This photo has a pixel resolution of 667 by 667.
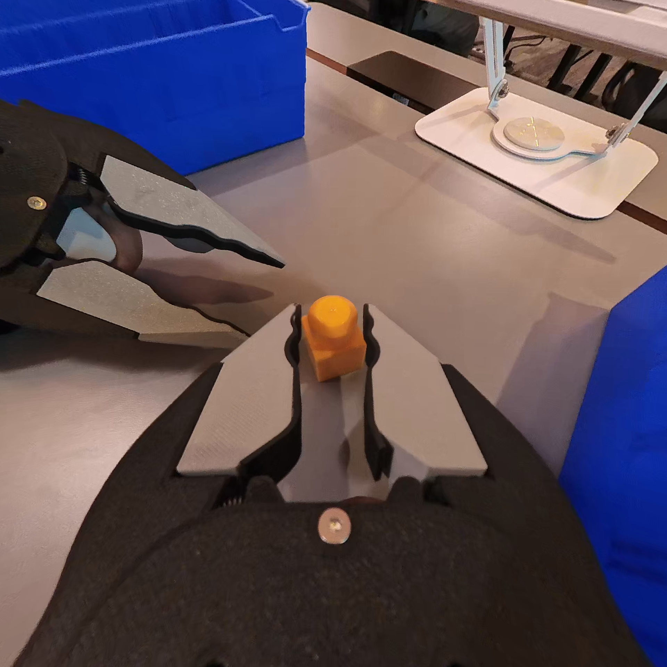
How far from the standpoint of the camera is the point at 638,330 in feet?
0.533

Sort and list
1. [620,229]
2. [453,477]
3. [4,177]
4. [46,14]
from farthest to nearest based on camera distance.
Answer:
[46,14]
[620,229]
[4,177]
[453,477]

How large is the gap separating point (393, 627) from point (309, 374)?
0.155 m

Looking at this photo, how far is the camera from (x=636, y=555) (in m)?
0.094

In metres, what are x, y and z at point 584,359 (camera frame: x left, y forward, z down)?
(-0.175, 0.195, 0.018)

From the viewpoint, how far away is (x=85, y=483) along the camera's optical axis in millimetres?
161

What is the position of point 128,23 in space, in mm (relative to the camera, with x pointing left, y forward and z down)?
(233, 319, -353)

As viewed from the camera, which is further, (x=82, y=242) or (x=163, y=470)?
(x=82, y=242)

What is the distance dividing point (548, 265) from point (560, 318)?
5.3cm

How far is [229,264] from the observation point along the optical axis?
0.239 metres

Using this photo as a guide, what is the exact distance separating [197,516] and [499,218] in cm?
31.3

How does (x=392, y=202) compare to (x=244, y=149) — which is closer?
(x=392, y=202)

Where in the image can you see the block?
(334, 346)

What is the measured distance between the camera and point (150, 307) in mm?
141

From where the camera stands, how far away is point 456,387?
8.4 centimetres

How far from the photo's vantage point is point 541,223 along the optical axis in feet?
0.852

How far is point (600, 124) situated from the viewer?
0.339 metres

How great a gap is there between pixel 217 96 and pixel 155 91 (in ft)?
0.167
